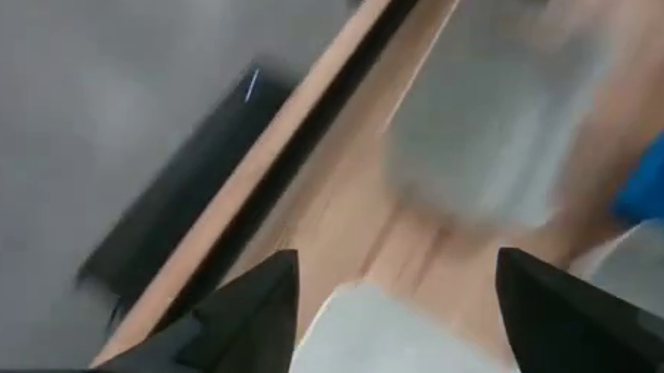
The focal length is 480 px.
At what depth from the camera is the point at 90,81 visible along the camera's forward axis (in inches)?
52.51

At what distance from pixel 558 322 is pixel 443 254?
0.333m

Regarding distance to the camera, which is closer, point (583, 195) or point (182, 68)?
point (583, 195)

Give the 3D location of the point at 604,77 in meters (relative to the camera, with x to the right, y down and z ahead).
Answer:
(0.270, -0.109, 0.457)

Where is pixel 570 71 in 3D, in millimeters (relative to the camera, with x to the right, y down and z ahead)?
(217, -105, 421)

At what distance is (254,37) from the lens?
1.389m

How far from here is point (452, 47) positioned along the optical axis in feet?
1.477

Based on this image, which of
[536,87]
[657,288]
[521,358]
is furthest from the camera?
[536,87]

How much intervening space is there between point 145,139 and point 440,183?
3.513 ft

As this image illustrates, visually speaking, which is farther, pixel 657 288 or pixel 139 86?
pixel 139 86

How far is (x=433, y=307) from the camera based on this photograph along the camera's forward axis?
1.281 feet

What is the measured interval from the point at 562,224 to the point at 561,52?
0.155 meters

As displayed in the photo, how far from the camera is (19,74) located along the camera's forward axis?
133.1 cm

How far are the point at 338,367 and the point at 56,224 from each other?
44.77 inches

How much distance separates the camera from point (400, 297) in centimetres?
38.8

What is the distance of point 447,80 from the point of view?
44.4cm

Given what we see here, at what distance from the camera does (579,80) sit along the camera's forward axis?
0.416 metres

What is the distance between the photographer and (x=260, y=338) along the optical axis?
0.248 ft

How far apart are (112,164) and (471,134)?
1.097 m

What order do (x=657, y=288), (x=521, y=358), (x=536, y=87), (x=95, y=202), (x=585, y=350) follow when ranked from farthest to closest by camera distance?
(x=95, y=202), (x=536, y=87), (x=657, y=288), (x=521, y=358), (x=585, y=350)

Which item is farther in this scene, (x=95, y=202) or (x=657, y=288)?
(x=95, y=202)

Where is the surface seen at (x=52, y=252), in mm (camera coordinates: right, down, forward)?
(-689, 164, 1213)

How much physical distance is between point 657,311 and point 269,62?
1170 millimetres
